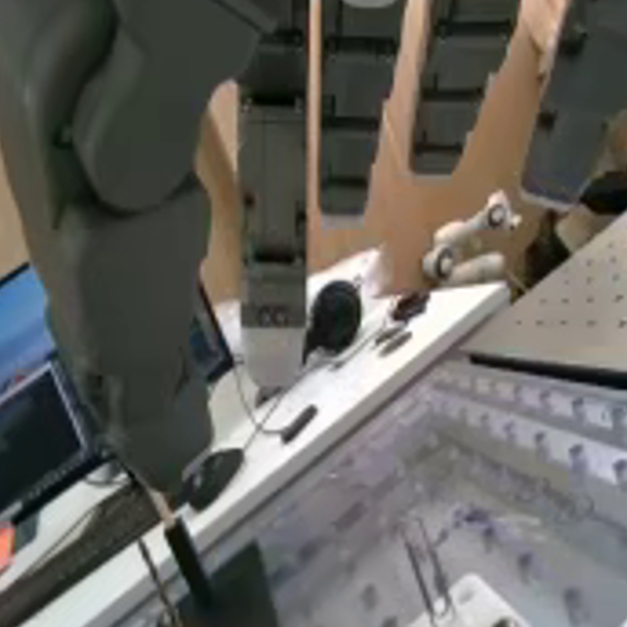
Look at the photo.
Judging by depth only, is the point at column 468, row 552 nearer to the viewer than the point at column 366, row 439? Reply YES or NO.
=> YES.
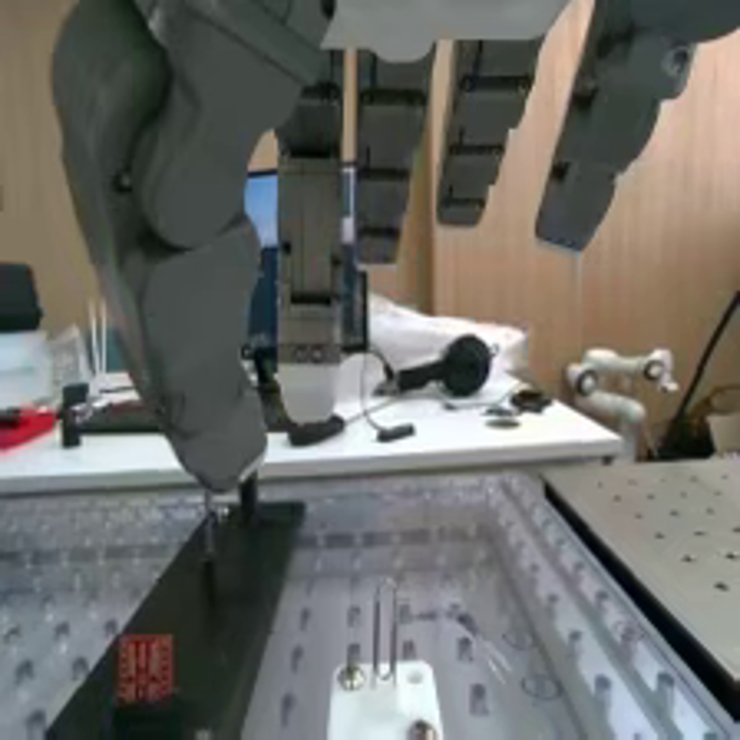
Judging by depth only, is the point at column 163, row 460 nearer to the viewer than the small white plate at column 384, row 708? Reply YES or NO.
=> NO.
